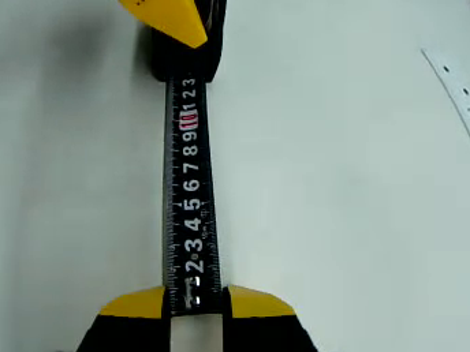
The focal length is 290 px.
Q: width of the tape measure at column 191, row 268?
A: approx. 0.9 inches
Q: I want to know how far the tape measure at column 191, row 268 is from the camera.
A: approx. 4.6 inches
